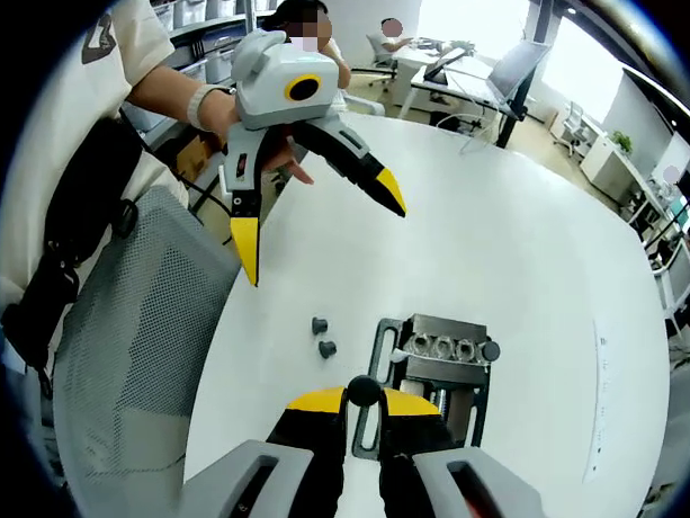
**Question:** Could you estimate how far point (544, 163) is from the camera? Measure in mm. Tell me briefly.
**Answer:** Point (544, 163) sits 1880mm from the camera.

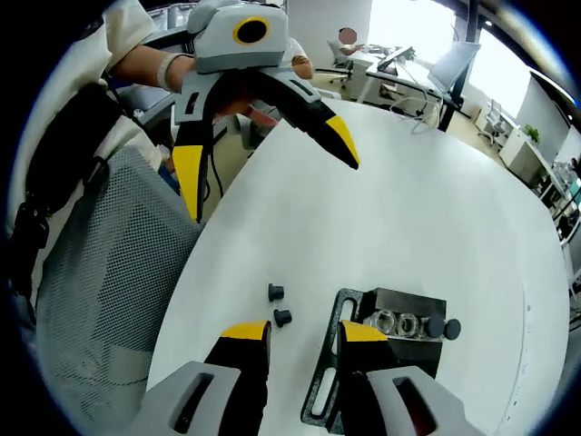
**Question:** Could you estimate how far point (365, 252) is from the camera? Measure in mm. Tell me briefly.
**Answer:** Point (365, 252) sits 210mm from the camera.

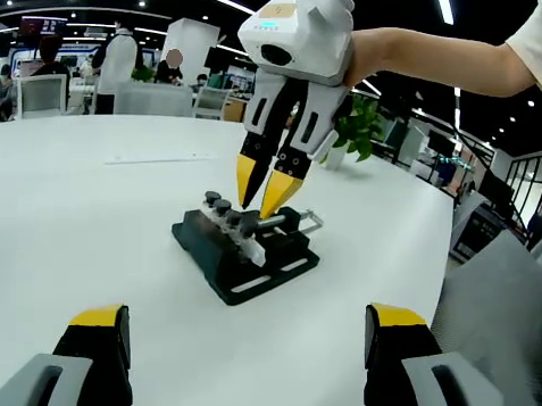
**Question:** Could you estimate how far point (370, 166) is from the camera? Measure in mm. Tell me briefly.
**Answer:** Point (370, 166) sits 1379mm from the camera.

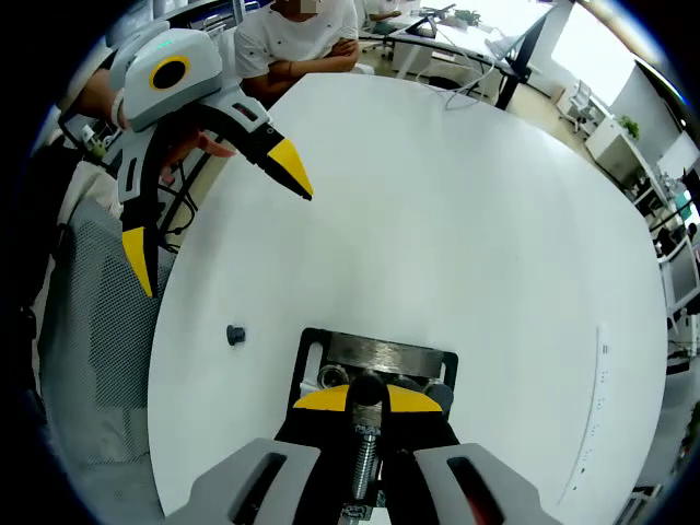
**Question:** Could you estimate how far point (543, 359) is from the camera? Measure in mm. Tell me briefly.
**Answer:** Point (543, 359) sits 185mm from the camera.

